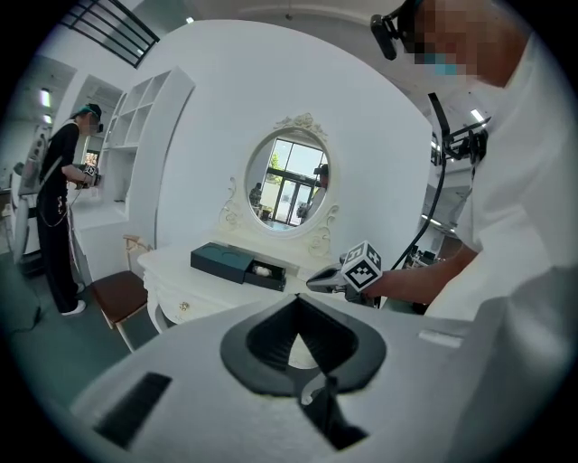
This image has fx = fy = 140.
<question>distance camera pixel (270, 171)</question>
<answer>Approximately 80.5 cm</answer>
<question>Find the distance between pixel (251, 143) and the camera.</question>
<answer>Approximately 71.5 cm</answer>
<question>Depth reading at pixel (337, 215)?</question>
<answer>Approximately 81.6 cm</answer>
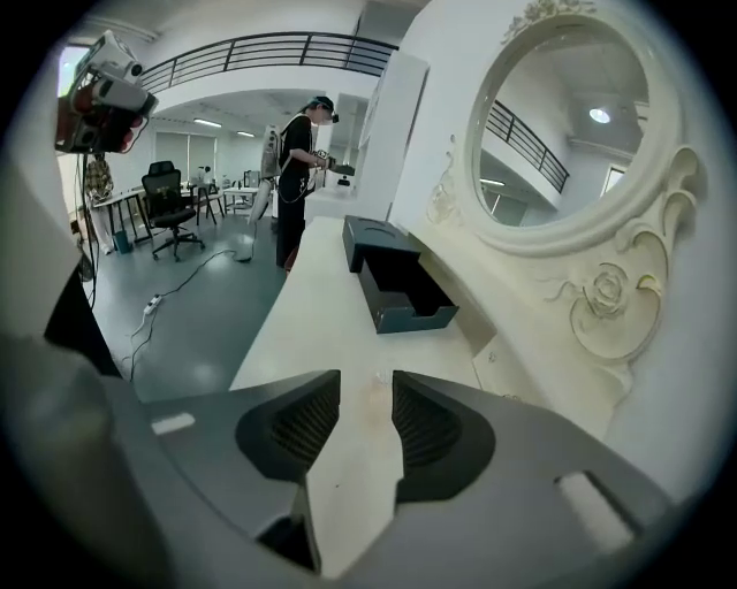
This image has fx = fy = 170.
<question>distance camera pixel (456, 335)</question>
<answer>Approximately 30.4 cm</answer>
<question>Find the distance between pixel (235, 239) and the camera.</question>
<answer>Approximately 215.7 cm</answer>
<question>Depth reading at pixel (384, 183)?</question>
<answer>Approximately 119.6 cm</answer>
